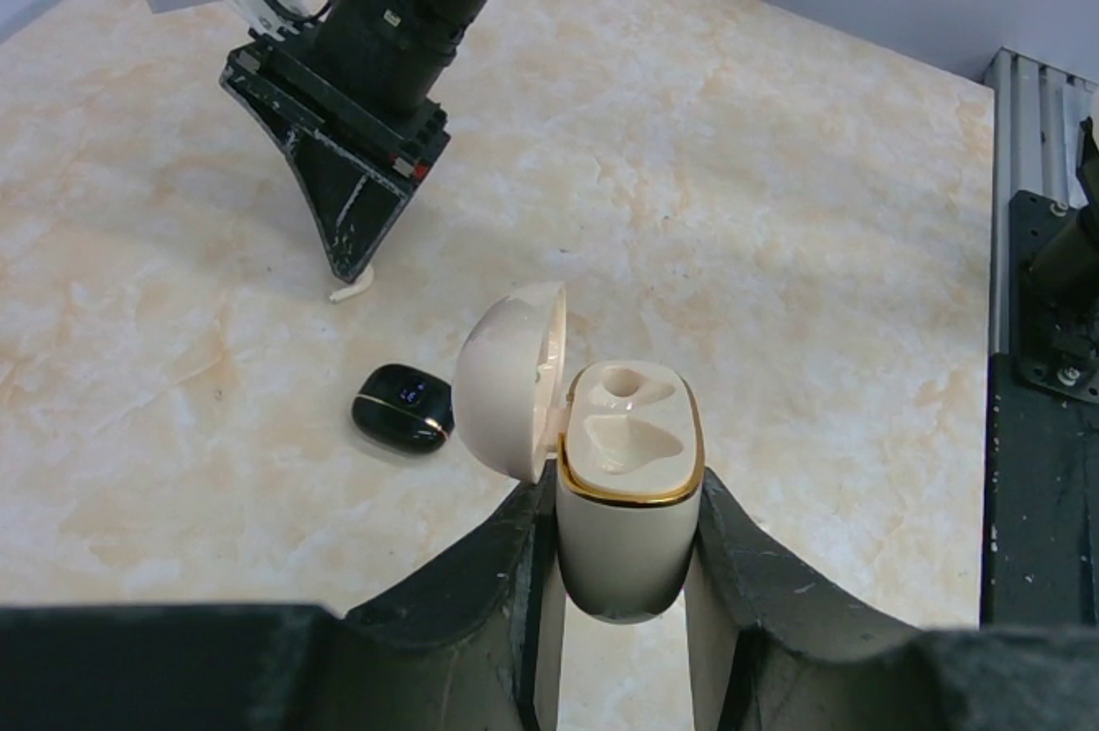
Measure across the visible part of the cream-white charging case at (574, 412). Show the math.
Real size ≈ 5.7 cm
Edge pixels: (499, 303), (684, 572)
Size in the image = √((684 − 499)² + (572 − 303)²) = 326 px
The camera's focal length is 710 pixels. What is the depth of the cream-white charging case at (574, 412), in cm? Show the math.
Depth = focal length × real size / size in the image = 710 × 5.7 / 326 = 12.4 cm
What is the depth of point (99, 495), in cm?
34.1
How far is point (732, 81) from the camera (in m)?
0.598
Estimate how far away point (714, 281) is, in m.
0.484
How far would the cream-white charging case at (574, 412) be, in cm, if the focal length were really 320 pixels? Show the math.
Depth = focal length × real size / size in the image = 320 × 5.7 / 326 = 5.6 cm
